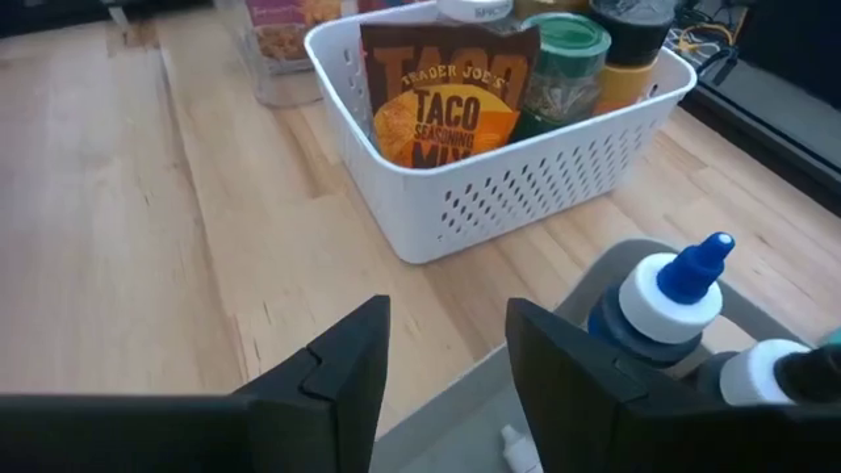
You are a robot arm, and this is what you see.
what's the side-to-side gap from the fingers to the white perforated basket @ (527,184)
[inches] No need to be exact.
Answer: 2 right
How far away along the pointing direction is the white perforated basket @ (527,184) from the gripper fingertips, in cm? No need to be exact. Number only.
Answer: 13
